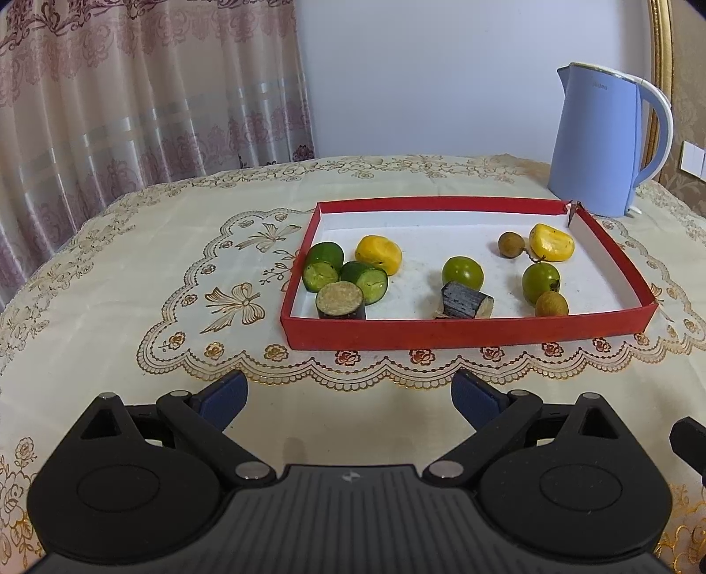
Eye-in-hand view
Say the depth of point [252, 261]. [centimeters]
Approximately 33.8 cm.
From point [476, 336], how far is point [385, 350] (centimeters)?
About 6.5 cm, straight-line.
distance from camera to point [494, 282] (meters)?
About 0.279 m.
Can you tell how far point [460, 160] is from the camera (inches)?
About 22.5 in from the camera.
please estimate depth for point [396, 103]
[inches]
About 42.1 in.
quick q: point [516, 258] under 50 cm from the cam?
Yep
